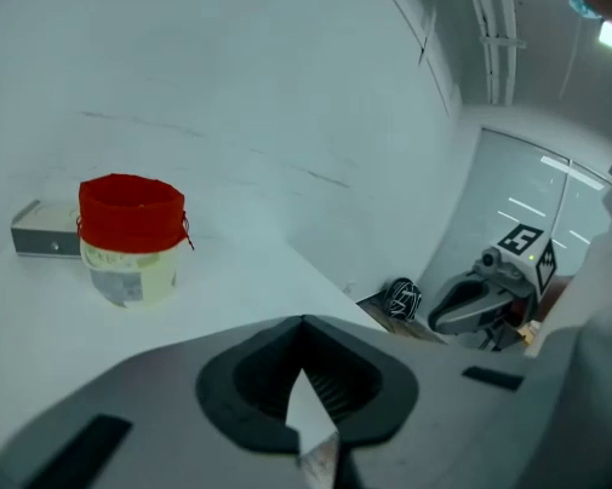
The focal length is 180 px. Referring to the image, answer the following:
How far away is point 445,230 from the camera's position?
6.113 ft

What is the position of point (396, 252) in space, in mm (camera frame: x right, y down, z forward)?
(930, 90, 1772)

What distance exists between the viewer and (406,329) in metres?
1.78

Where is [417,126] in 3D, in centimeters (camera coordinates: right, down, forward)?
(78.3, -80.4, 100.6)

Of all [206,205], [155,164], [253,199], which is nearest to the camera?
[155,164]

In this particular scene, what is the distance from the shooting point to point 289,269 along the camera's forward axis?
57.9cm

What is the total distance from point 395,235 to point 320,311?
1.36 meters

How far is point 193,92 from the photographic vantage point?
1.077 ft

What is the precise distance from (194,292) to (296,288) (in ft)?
0.85

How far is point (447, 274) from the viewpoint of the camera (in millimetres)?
1870

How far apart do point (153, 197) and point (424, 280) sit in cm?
260.0

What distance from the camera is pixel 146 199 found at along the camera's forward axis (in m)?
0.30

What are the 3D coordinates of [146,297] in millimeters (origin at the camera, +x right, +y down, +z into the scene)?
(-277, 98, 253)

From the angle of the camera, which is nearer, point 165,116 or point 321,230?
point 165,116

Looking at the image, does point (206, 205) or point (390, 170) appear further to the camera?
point (390, 170)

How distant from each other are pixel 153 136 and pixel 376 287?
214.5cm

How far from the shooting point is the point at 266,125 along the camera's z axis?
1.618ft

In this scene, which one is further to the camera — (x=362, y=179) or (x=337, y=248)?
(x=337, y=248)

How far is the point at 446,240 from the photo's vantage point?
6.096 feet

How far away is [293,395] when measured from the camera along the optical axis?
0.24 m

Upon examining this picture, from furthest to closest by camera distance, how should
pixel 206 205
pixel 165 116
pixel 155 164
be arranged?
pixel 206 205
pixel 155 164
pixel 165 116

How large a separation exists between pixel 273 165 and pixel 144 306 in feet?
1.76

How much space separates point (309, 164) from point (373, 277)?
141.3cm
